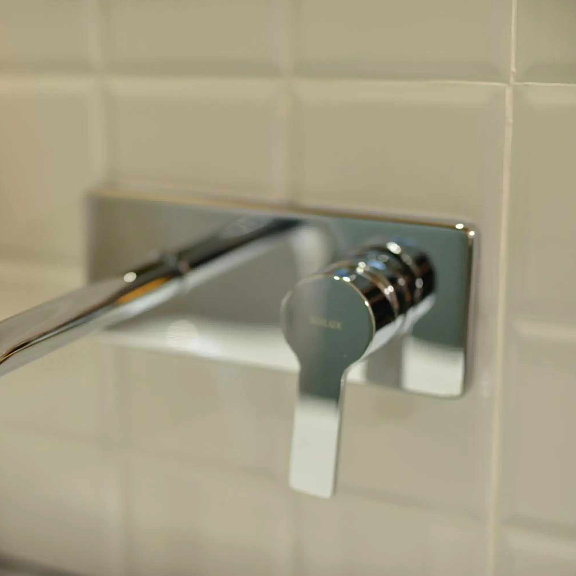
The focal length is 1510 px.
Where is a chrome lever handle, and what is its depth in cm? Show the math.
Pixel: (345, 340)
Edges: (289, 484), (389, 242)
Apparent size = sqrt((389 - 289)**2 + (484 - 242)**2) = 262 px
Physical size ~ 10.9 cm
Distance from the camera = focal length * physical size / apparent size = 1510 * 10.9 / 262 = 62.8 cm
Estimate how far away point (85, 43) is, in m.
0.73
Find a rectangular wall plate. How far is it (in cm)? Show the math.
Pixel: (285, 266)
Edges: (92, 228), (468, 318)
Apparent size = sqrt((468 - 92)**2 + (318 - 228)**2) = 387 px
Physical size ~ 17.9 cm
Distance from the camera = focal length * physical size / apparent size = 1510 * 17.9 / 387 = 69.8 cm
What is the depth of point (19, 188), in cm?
77.6
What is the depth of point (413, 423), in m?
0.69
